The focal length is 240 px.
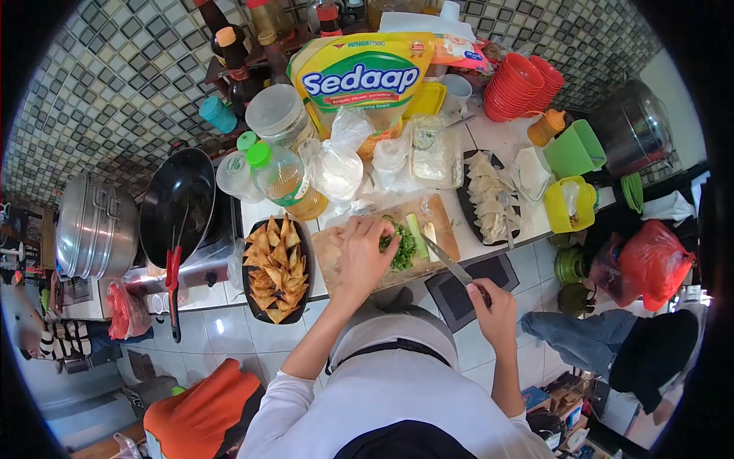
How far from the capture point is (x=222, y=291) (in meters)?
0.678

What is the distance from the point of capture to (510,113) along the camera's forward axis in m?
0.432

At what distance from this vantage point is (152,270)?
58.3 cm

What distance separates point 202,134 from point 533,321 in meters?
2.004

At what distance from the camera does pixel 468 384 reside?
0.240 metres

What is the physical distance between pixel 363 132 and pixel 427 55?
15.7 cm

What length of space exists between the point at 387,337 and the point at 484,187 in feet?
1.217

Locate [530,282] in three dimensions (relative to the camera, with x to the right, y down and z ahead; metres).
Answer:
(1.222, 0.327, 1.308)

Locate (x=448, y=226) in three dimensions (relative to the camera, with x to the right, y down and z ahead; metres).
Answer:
(0.165, -0.018, 0.408)

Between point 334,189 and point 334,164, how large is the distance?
45mm

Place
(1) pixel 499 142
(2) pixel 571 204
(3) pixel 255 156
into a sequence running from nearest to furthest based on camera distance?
(3) pixel 255 156, (2) pixel 571 204, (1) pixel 499 142

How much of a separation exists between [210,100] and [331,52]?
0.275m

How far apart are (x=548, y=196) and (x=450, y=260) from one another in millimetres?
353

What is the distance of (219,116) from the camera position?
1.198 feet

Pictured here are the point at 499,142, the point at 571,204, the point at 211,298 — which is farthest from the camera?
the point at 211,298

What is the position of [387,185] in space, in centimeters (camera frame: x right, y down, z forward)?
(6.2, -10.6, 47.9)

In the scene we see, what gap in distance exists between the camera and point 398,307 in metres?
1.256

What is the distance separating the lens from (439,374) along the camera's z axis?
263 mm

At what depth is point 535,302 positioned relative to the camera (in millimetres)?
1268

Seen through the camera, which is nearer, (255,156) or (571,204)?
(255,156)

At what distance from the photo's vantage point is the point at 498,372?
0.937 ft
